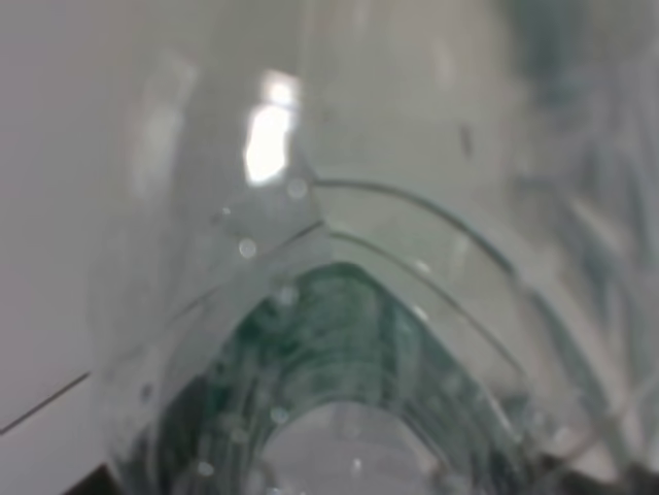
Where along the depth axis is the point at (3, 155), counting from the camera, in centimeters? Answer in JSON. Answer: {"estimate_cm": 36.9}
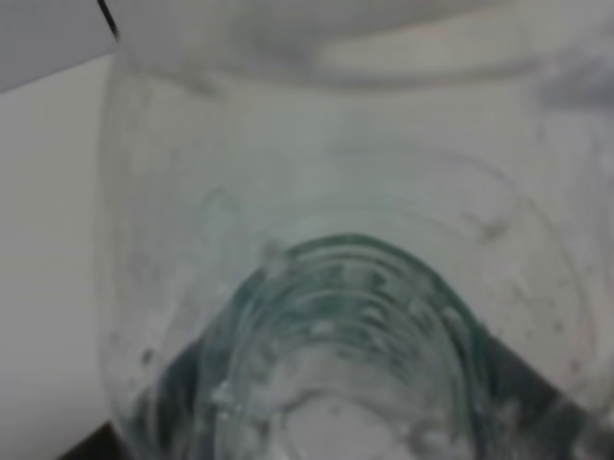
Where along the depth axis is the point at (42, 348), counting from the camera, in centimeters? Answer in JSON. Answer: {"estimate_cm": 23.0}
